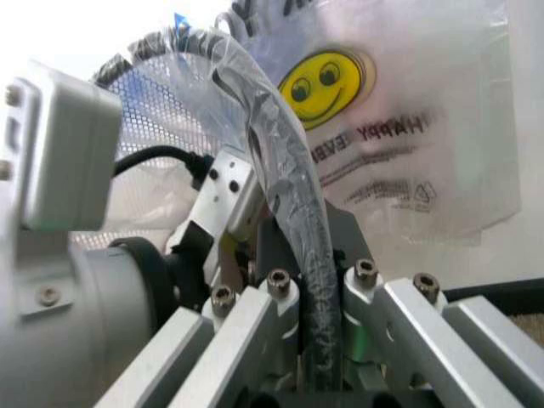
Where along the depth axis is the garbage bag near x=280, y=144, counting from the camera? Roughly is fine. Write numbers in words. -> ten centimetres
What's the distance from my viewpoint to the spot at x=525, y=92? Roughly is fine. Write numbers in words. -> twenty-eight centimetres
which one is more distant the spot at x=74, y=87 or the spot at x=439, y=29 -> the spot at x=439, y=29
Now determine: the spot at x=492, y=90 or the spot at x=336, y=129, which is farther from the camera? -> the spot at x=336, y=129
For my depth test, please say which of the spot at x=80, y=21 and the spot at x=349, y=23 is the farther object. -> the spot at x=80, y=21
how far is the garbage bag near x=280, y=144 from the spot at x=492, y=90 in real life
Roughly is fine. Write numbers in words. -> twenty-five centimetres
